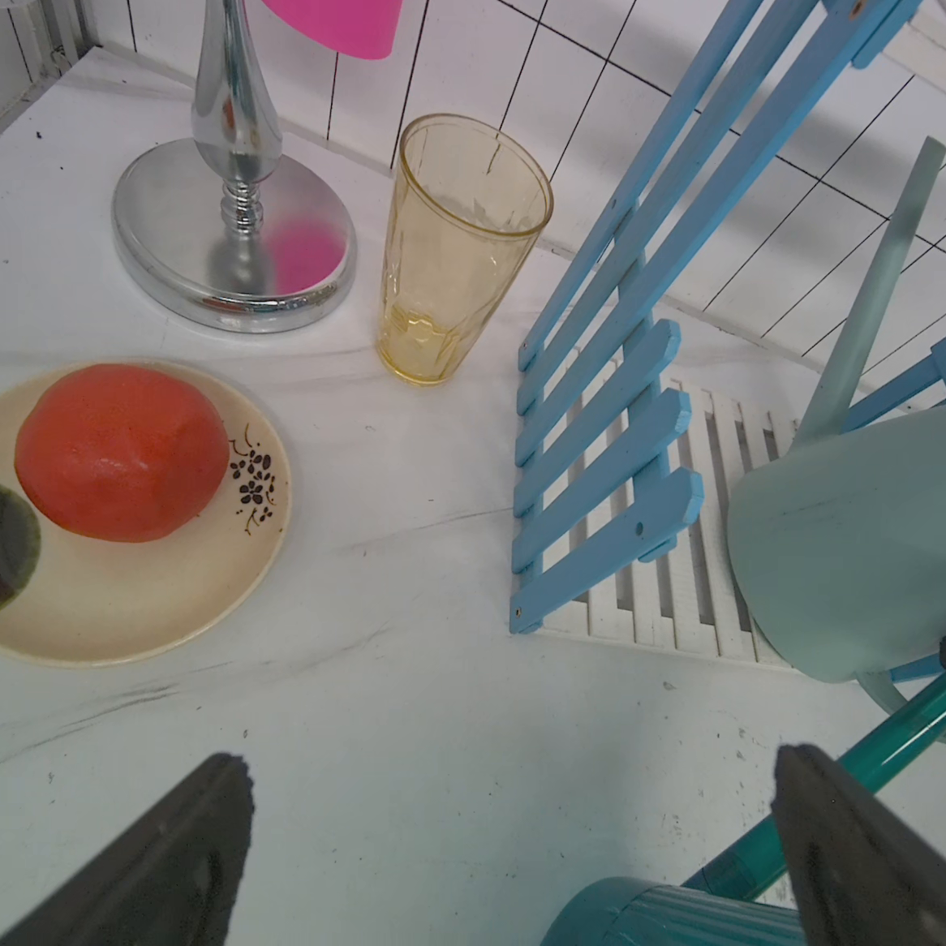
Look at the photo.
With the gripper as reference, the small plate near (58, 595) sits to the left.
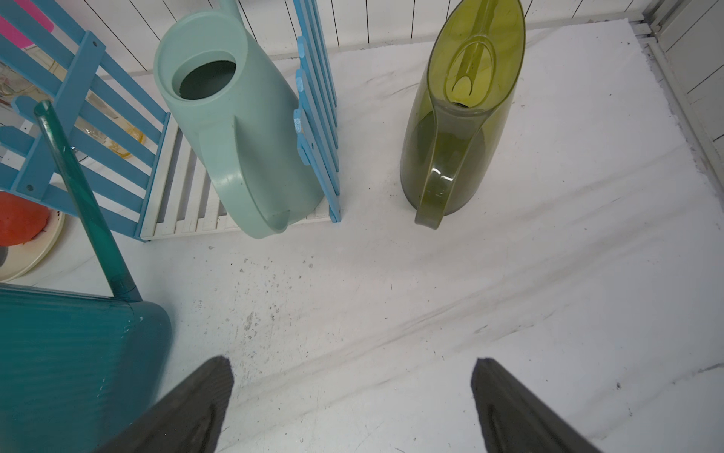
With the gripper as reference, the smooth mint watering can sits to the left.
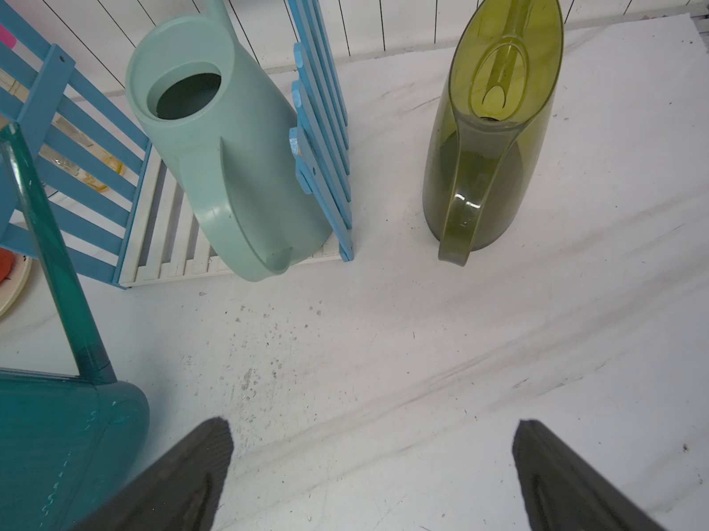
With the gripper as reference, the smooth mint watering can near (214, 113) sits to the left.
